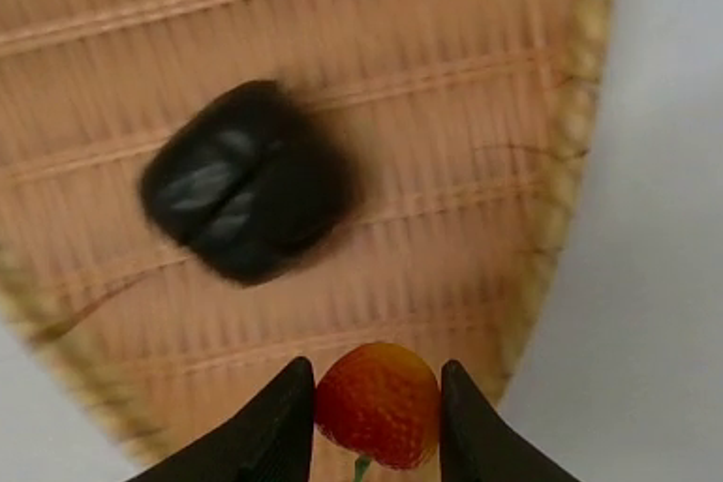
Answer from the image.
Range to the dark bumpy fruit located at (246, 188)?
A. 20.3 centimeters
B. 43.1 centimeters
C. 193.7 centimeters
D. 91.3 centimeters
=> A
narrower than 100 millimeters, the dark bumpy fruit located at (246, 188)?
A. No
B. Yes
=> B
